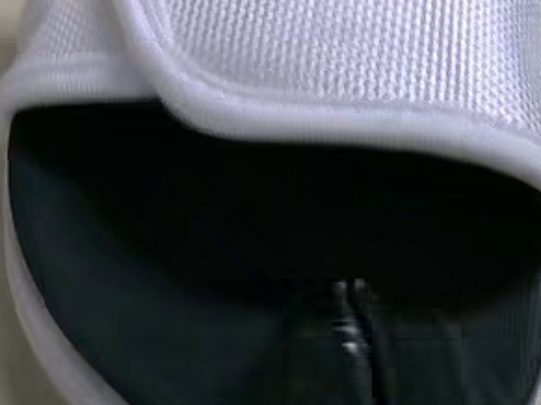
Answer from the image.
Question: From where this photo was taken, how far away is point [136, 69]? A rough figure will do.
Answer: 10 cm

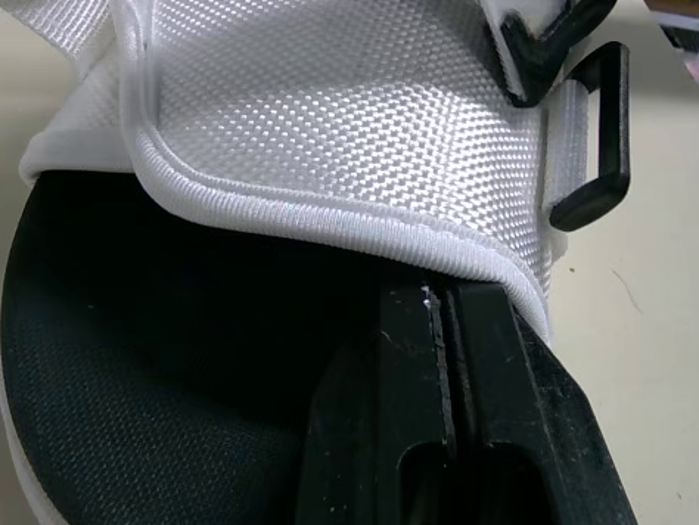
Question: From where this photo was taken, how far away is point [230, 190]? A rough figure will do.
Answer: 8 cm

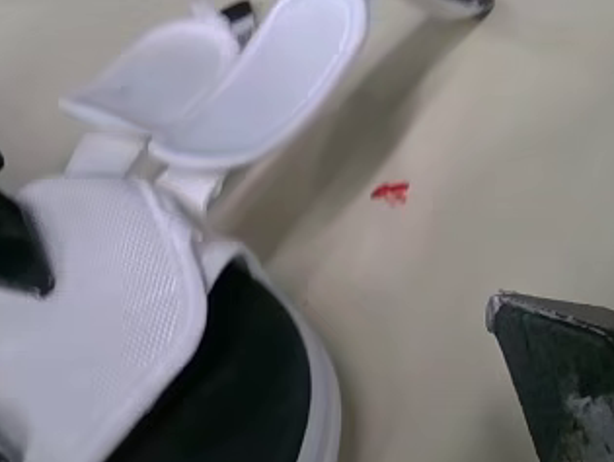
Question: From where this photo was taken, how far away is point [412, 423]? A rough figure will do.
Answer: 20 cm

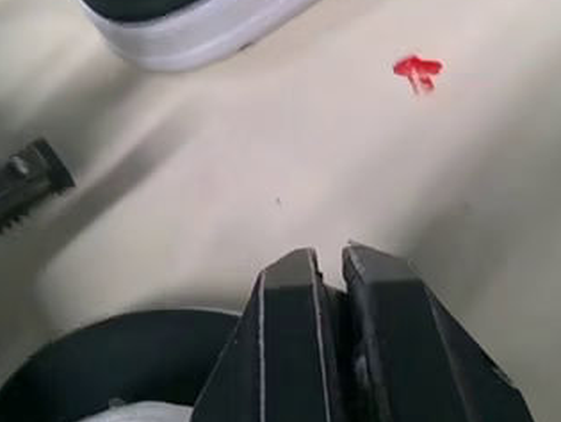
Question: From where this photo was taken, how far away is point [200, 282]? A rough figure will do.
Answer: 17 cm

